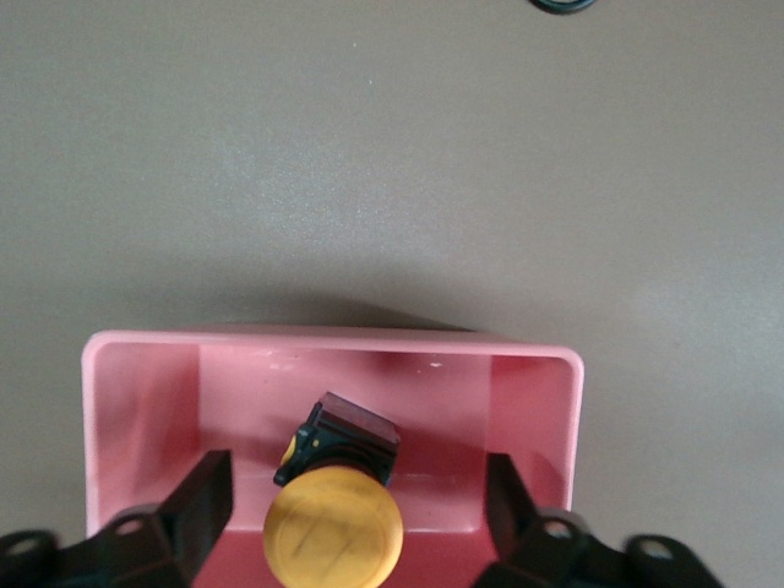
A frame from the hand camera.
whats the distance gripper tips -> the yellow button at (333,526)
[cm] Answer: about 3.5 centimetres
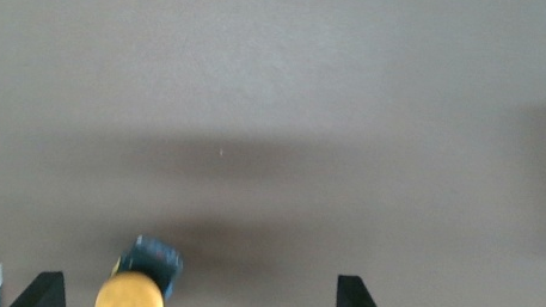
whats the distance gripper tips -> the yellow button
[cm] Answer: about 11.5 centimetres
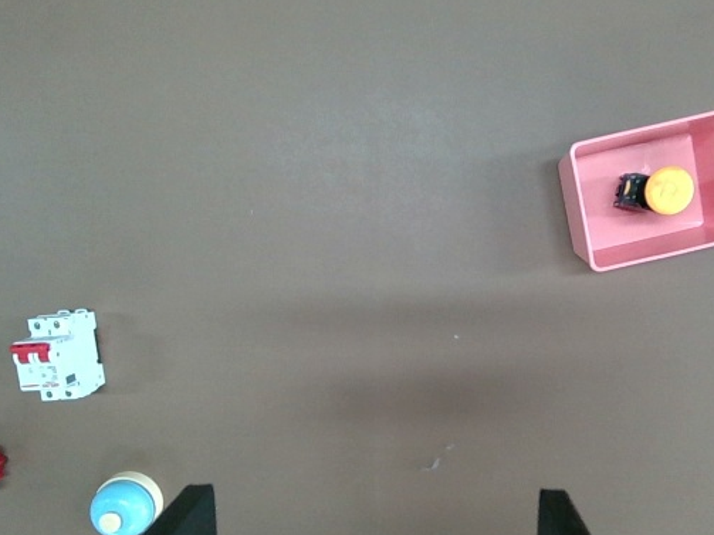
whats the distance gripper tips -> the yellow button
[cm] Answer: about 38.2 centimetres
